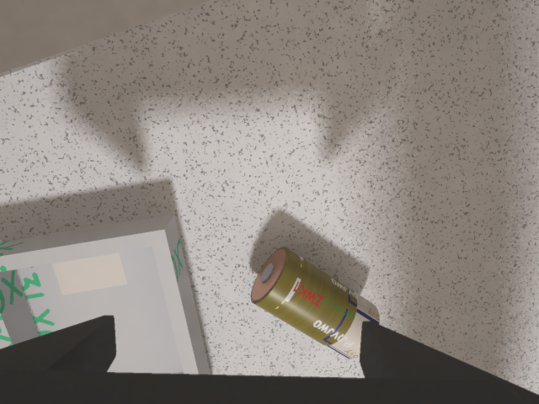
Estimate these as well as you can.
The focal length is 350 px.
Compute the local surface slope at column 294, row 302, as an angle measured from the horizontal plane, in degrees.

~1 deg

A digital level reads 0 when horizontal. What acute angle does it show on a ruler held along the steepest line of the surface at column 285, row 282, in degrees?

~22 deg

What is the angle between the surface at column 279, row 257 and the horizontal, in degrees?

~90 deg

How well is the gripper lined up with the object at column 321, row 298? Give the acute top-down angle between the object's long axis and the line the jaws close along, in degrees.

~34 deg

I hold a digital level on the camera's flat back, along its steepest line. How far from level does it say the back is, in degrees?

~15 deg

